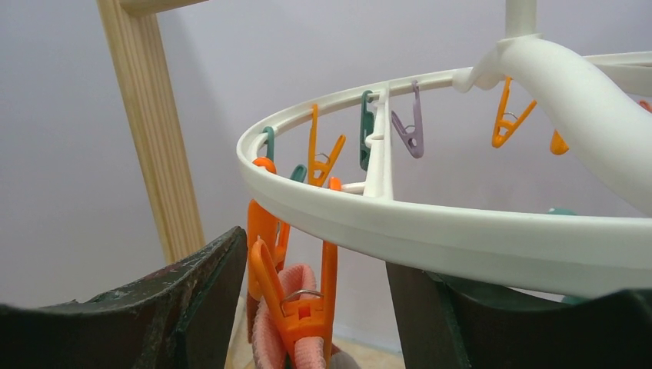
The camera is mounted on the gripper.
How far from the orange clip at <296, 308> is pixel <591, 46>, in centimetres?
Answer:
Best guess: 49.3 cm.
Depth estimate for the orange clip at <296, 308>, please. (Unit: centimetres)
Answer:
It's 13.9 cm away.
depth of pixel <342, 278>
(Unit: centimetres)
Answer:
67.3 cm, roughly.
